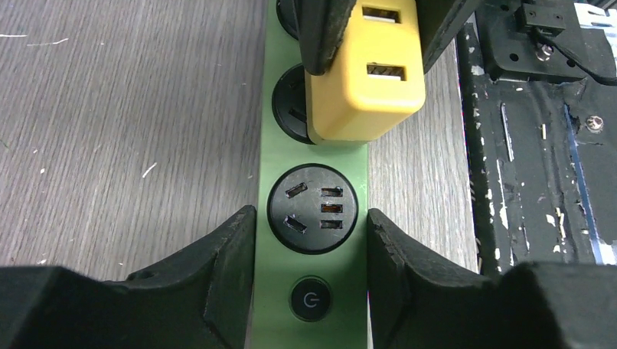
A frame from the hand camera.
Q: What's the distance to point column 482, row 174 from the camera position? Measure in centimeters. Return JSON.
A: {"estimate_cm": 19.1}
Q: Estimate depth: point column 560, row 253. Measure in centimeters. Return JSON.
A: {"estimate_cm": 17.9}
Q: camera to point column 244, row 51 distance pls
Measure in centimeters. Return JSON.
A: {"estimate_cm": 19.8}
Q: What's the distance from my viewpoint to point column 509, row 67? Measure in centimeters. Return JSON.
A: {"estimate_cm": 20.7}
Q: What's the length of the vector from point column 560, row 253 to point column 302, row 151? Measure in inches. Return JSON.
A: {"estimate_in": 6.2}
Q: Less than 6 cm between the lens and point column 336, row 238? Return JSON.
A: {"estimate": false}
